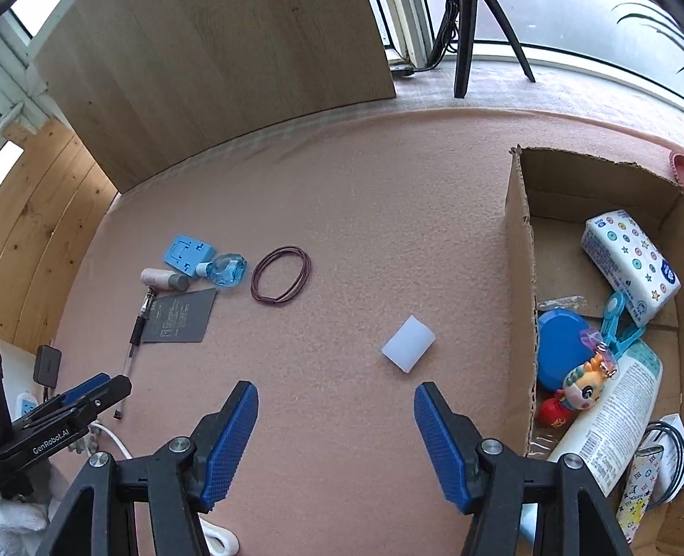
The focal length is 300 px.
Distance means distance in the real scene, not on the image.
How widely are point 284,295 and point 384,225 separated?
0.094 m

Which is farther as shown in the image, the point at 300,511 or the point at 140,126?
the point at 140,126

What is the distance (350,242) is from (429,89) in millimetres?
263

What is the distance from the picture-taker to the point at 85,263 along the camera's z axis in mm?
408

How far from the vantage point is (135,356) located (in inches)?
9.85

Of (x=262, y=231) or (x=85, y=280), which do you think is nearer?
(x=262, y=231)

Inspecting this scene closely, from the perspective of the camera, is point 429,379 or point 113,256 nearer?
point 429,379

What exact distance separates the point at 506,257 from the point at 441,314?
65mm

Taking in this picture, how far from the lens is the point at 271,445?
0.173 m

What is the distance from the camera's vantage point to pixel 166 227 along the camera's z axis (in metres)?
0.336

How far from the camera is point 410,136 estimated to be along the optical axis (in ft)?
0.901

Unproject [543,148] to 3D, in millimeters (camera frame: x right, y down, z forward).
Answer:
(127, -86, 145)

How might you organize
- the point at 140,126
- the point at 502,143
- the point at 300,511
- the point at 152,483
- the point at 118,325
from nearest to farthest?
the point at 152,483 → the point at 300,511 → the point at 502,143 → the point at 118,325 → the point at 140,126

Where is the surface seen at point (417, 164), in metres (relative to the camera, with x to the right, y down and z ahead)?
(0.068, -0.105, 0.253)

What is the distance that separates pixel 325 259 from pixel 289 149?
6.76 inches

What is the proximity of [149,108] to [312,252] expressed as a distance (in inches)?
15.25

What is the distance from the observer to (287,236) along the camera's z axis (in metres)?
0.255

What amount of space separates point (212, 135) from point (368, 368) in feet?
1.341

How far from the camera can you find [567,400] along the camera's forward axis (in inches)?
4.31

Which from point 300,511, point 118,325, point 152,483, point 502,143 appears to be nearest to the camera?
point 152,483

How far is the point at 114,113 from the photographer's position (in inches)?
13.23

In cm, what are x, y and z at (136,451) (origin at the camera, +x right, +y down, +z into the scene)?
(-19.7, 16.0, 19.7)

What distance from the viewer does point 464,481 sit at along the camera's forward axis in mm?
58
